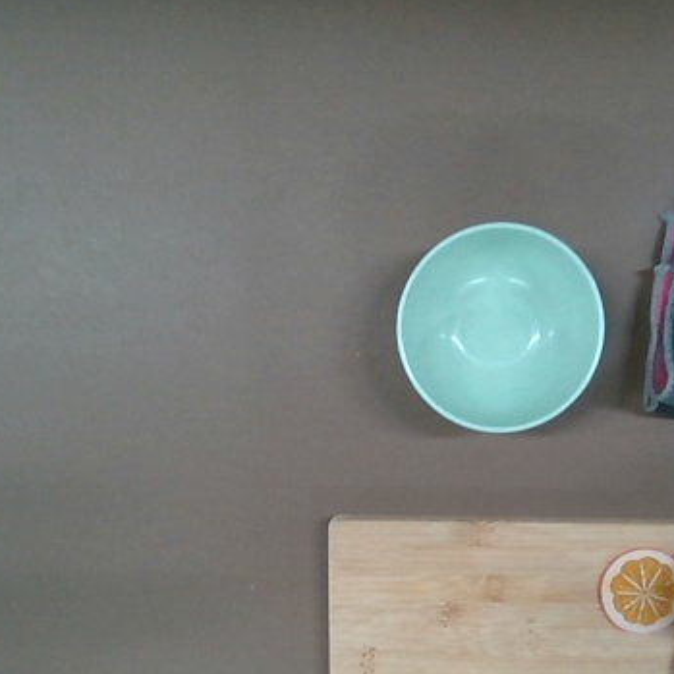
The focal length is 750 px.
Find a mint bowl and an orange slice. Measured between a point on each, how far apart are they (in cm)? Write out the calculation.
Mint bowl: pixel (499, 308), depth ≈ 46.6 cm
Orange slice: pixel (644, 588), depth ≈ 49.0 cm
Gap in the image plane ≈ 20.4 cm
Depth gap = 49.0 - 46.6 = 2.4 cm
Distance = √(gap in the image plane² + depth gap²) = √(20.4² + 2.4²) = 20.5 cm
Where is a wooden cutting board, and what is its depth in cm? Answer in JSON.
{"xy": [477, 655], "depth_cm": 50.2}
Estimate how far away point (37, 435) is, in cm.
49.5
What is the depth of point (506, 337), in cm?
47.1
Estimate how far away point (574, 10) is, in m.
0.455
